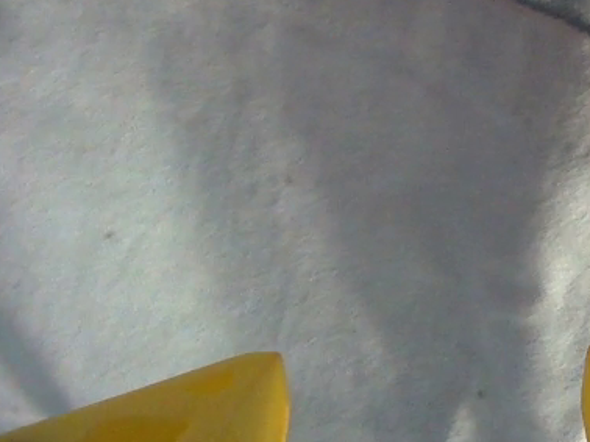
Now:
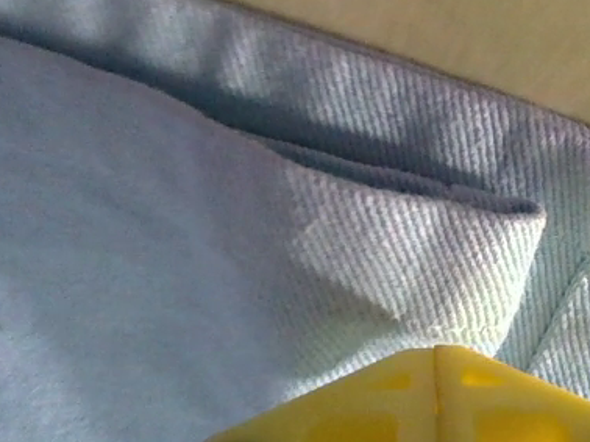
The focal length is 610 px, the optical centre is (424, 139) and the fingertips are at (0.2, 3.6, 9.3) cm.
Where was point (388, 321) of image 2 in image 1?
out of view
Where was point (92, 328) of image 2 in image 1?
[363, 188]
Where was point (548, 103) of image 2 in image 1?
out of view
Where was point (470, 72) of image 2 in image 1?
out of view
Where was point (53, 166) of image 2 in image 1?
[373, 46]
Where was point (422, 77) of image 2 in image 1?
out of view
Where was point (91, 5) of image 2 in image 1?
out of view
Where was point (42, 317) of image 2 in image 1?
[325, 176]
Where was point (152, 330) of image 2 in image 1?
[416, 192]
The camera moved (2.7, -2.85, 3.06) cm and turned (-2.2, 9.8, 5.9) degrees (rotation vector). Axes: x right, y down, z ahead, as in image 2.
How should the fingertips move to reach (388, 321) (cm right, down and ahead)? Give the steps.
Same point in image 1: out of view, so can't triangulate
Depth by eye: about 9.6 cm
Right of the camera = (x - centre x) * depth / focal length = (388 - 424) * 9.6 / 610 = -0.6 cm
Down from the camera = (y - centre y) * depth / focal length = (321 - 139) * 9.6 / 610 = 2.9 cm
From the fingertips = (right, down, depth) - fingertips = (-0.6, 2.9, 9.6) - (0.2, 3.6, 9.3) = (-0.8, -0.7, 0.3) cm
Would closing now pinch that exact spot? maybe
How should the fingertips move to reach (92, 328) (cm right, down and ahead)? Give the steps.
Same point in image 1: (363, 188)
Lens distortion: small
With the camera's turn undone = (363, 188) rotated by (2.2, -9.8, -5.9) degrees = (260, 177)
Shift in x = 260 - 92 = 168 px
Pixels from centre = 260 - 424 = -164 px
Depth = (focal length * move right - pixels from centre * move ahead) / shift = (610 * 2.7 - (-164) * 3.06) / 168 = (1647 - (-501.84)) / 168 = 2148.84 / 168 = 12.8 cm
Right of the camera = (x - centre x) * depth / focal length = (92 - 424) * 12.8 / 610 = -7.0 cm
Down from the camera = (y - centre y) * depth / focal length = (328 - 139) * 12.8 / 610 = 4.0 cm
From the fingertips = (right, down, depth) - fingertips = (-7.0, 4.0, 12.8) - (0.2, 3.6, 9.3) = (-7.2, 0.4, 3.5) cm
Would closing now pinch that exact spot? no
